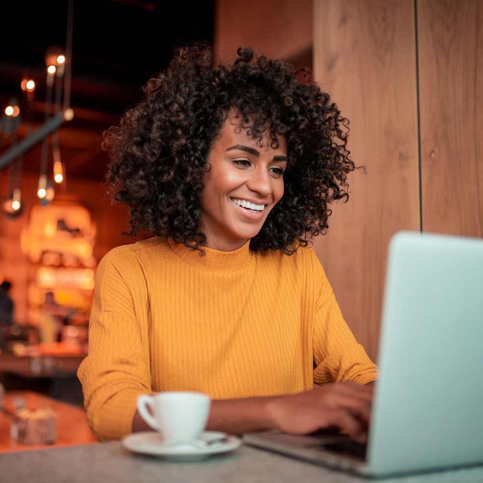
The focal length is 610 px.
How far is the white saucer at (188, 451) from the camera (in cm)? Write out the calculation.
Edges: (123, 446), (241, 445)
Real size ≈ 15.9 cm
Apparent size = √((241 − 123)² + (446 − 445)²) = 118 px
Depth = focal length × real size ÷ apparent size = 610 × 15.9 ÷ 118 = 82.2 cm
